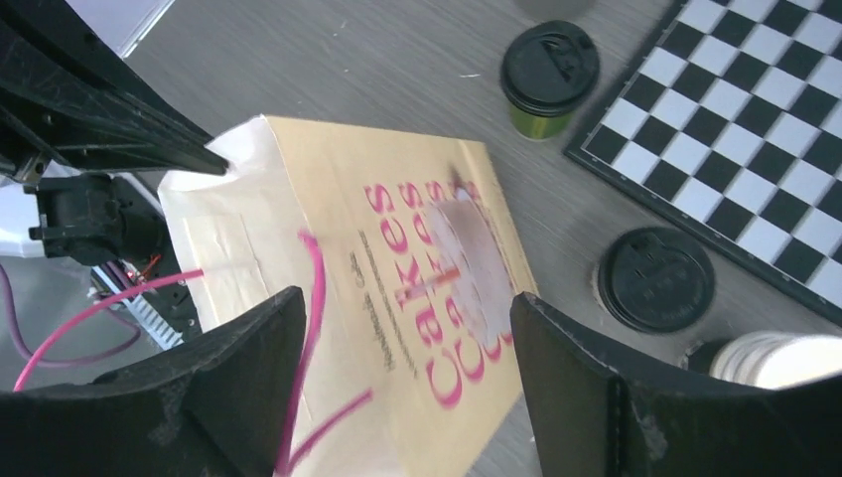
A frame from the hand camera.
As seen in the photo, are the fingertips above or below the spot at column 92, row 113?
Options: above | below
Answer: below
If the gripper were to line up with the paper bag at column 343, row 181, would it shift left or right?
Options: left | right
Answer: left
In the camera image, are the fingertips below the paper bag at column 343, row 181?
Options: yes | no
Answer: yes
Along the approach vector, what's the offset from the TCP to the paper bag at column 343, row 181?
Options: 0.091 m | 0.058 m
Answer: 0.091 m
